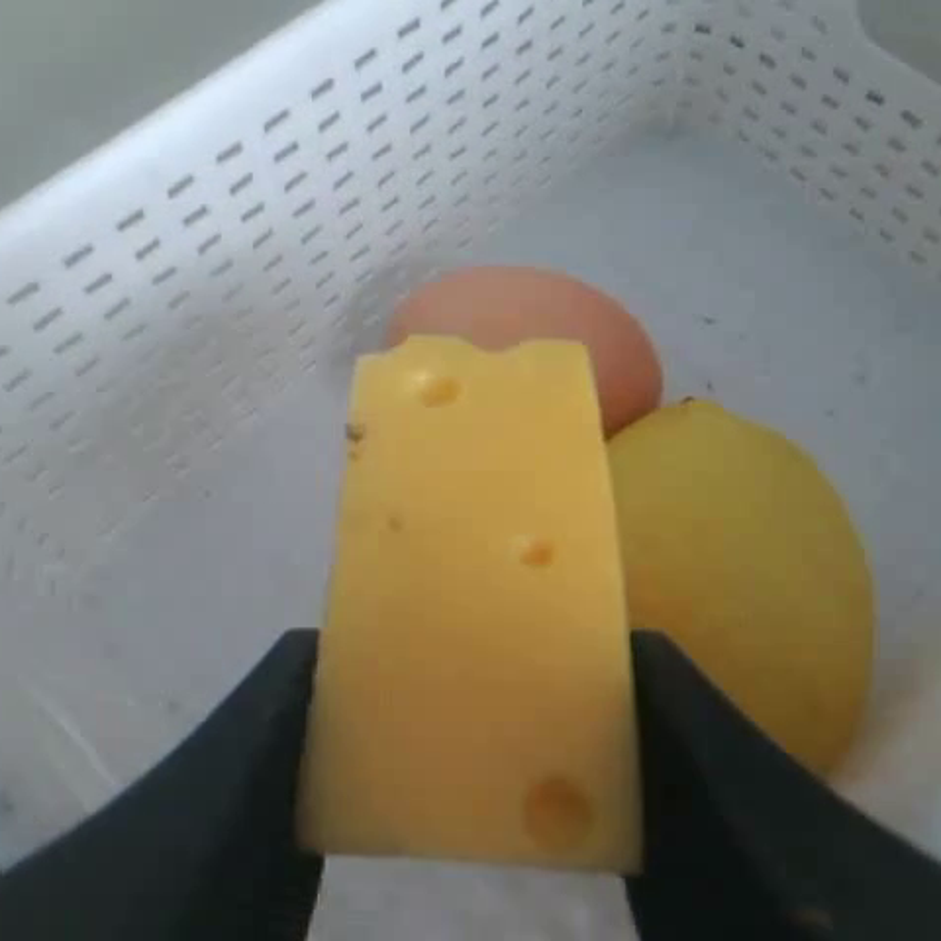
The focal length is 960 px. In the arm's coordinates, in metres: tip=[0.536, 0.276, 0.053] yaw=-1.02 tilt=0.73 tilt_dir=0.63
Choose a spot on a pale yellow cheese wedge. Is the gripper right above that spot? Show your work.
Pale yellow cheese wedge: pixel (475, 730)
Where the gripper would land: (481, 703)
Error right in the image ~ 0.000 m
Error up in the image ~ -0.004 m
Image right, in the arm's axes = (cos(yaw), sin(yaw)) = (cos(-1.02), sin(-1.02)) = (0.523, -0.852)
Image up, in the arm's axes = (-sin(yaw), cos(yaw)) = (0.852, 0.523)
Move = error right * image right + error up * image up = 0.000 * (0.523, -0.852) + (-0.004) * (0.852, 0.523) = (-0.003, -0.002) m
Goal = tip + move = (0.536, 0.276) + (-0.003, -0.002) = (0.533, 0.274) m
Length of the move = sqrt((-0.003)**2 + (-0.002)**2) = 0.004 m
Lined up (within 0.02 m)? 0.004 < 0.02, so yes
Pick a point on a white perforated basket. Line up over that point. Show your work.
White perforated basket: pixel (95, 396)
Where the gripper would land: (481, 703)
Error right in the image ~ -0.072 m
Error up in the image ~ 0.057 m
Image right, in the arm's axes = (cos(yaw), sin(yaw)) = (cos(-1.02), sin(-1.02)) = (0.523, -0.852)
Image up, in the arm's axes = (-sin(yaw), cos(yaw)) = (0.852, 0.523)
Move = error right * image right + error up * image up = -0.072 * (0.523, -0.852) + 0.057 * (0.852, 0.523) = (0.011, 0.091) m
Goal = tip + move = (0.536, 0.276) + (0.011, 0.091) = (0.547, 0.367) m
Length of the move = sqrt(0.011**2 + 0.091**2) = 0.092 m
Lined up to begin with (within 0.02 m)? 0.092 >= 0.02, so no
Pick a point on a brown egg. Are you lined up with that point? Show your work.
Brown egg: pixel (496, 308)
Where the gripper would land: (481, 703)
Error right in the image ~ 0.001 m
Error up in the image ~ 0.082 m
Image right, in the arm's axes = (cos(yaw), sin(yaw)) = (cos(-1.02), sin(-1.02)) = (0.523, -0.852)
Image up, in the arm's axes = (-sin(yaw), cos(yaw)) = (0.852, 0.523)
Move = error right * image right + error up * image up = 0.001 * (0.523, -0.852) + 0.082 * (0.852, 0.523) = (0.070, 0.042) m
Goal = tip + move = (0.536, 0.276) + (0.070, 0.042) = (0.606, 0.318) m
Length of the move = sqrt(0.070**2 + 0.042**2) = 0.082 m
Lined up (within 0.02 m)? 0.082 >= 0.02, so no
